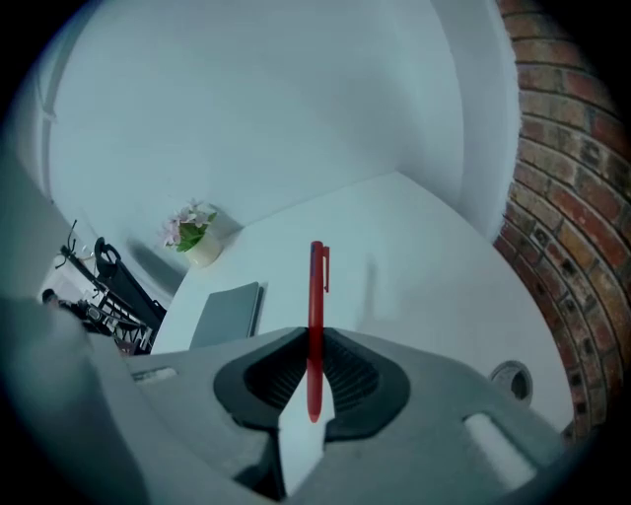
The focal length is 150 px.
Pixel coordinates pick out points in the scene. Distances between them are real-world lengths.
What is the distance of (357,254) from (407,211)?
144mm

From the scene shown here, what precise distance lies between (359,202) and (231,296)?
34.8 cm

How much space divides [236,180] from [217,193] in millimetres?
89

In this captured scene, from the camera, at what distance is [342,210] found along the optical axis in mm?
345

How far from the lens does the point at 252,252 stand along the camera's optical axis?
0.37 m

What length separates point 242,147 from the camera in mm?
345

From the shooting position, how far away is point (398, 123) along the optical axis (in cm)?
30.5

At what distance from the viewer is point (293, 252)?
11.96 inches

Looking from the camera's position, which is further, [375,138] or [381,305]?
[375,138]

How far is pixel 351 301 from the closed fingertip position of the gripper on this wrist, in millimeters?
99

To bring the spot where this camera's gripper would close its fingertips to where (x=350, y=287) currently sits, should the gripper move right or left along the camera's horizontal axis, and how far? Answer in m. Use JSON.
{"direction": "right", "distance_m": 0.056}

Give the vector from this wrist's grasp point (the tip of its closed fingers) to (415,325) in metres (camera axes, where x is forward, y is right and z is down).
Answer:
(0.032, 0.118, 0.028)

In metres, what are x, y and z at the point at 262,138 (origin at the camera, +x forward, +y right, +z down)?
(0.336, -0.145, -0.313)

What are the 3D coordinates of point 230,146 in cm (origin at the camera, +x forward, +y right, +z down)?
(33.9, -24.5, -30.6)

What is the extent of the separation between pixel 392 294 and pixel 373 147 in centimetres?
40.3

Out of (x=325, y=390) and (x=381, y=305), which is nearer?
(x=325, y=390)

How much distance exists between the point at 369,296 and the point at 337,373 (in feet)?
0.39

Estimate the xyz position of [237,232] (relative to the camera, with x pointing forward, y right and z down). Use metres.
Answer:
(0.518, -0.295, -0.078)

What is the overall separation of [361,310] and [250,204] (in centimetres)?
46.5

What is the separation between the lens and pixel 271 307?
0.23 m

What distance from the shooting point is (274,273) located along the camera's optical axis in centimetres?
28.1

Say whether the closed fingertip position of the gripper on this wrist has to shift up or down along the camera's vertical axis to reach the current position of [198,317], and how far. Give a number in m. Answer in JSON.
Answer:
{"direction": "down", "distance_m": 0.096}

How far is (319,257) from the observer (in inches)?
4.84

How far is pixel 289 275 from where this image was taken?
263mm

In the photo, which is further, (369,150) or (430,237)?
(369,150)

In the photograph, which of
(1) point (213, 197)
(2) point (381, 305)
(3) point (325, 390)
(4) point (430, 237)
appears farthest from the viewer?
(1) point (213, 197)

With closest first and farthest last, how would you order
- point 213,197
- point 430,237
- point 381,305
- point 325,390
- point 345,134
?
point 325,390 < point 381,305 < point 430,237 < point 345,134 < point 213,197
